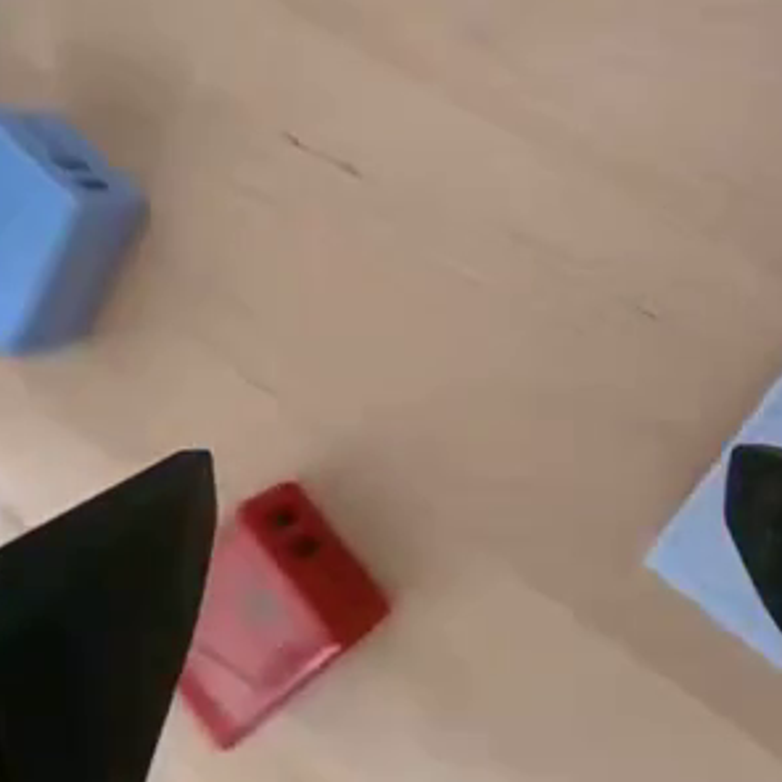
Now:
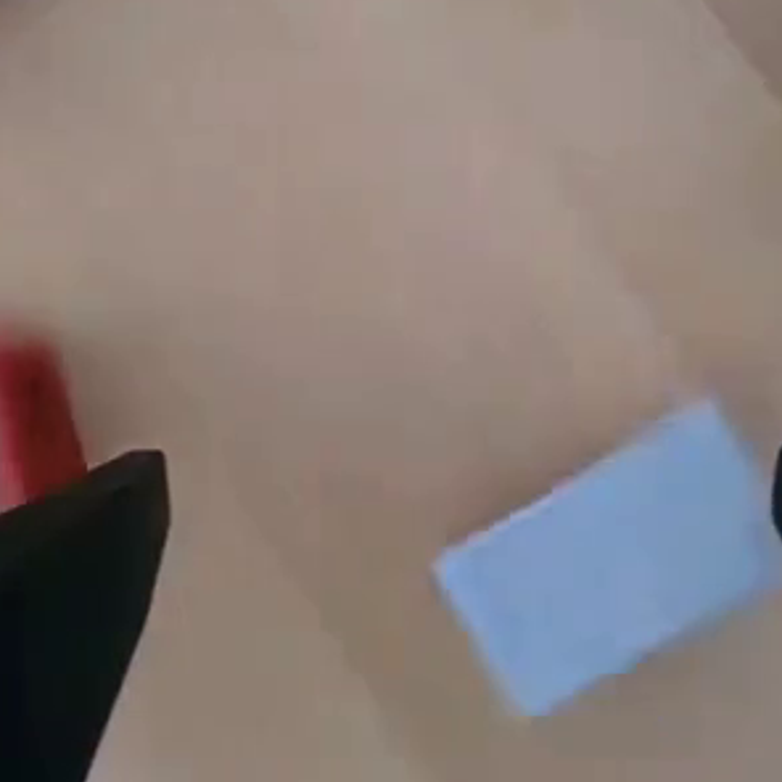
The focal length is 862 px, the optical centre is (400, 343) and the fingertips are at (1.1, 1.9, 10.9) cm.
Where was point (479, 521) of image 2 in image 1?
[676, 505]
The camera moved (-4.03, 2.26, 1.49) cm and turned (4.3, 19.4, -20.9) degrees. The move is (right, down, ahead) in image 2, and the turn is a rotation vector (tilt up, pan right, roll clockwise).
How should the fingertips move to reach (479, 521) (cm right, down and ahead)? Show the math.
Match in image 1: (676, 505)
Lens distortion: small
Corrected for the turn = (676, 505) rotated by (-4.3, -19.4, 20.9) degrees = (298, 600)
Shift in x = 298 - 479 = -181 px
Pixels from centre = 298 - 400 = -102 px
Depth = (focal length · move right - pixels from centre · move ahead) / shift = (862 · (-4.03) - (-102) · 1.49) / (-181) = (-3473.86 - (-151.98)) / (-181) = -3321.88 / (-181) = 18.4 cm
Right of the camera = (x - centre x) · depth / focal length = (479 - 400) · 18.4 / 862 = 1.7 cm
Down from the camera = (y - centre y) · depth / focal length = (521 - 343) · 18.4 / 862 = 3.8 cm
From the fingertips = (right, down, depth) - fingertips = (1.7, 3.8, 18.4) - (1.1, 1.9, 10.9) = (0.6, 1.9, 7.5) cm
Between the fingers? no
